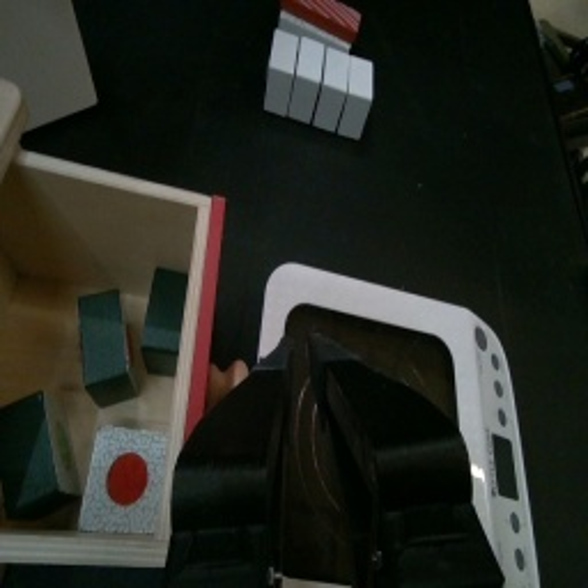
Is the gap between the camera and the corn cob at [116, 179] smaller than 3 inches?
I'd need a view that shows the corn cob, and this one doesn't.
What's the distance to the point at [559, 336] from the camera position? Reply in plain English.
Looks like 12.2 inches.
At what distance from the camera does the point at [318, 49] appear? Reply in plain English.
I'd say 12.3 inches.
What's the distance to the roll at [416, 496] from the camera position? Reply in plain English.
No roll in view, so I can't say.
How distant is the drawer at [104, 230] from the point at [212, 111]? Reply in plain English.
6.4 inches or so.
